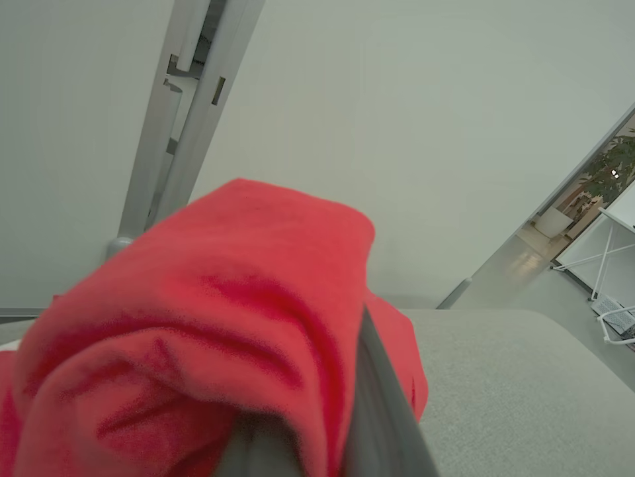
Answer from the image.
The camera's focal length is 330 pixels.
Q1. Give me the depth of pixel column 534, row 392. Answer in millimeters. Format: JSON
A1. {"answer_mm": 431}

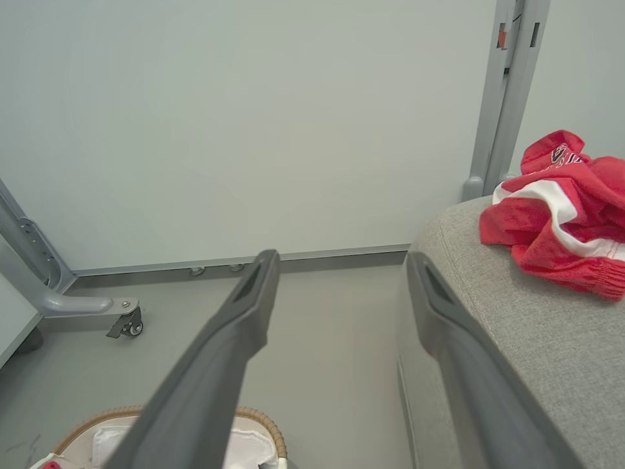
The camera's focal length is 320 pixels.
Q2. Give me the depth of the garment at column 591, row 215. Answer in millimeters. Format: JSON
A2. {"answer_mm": 221}

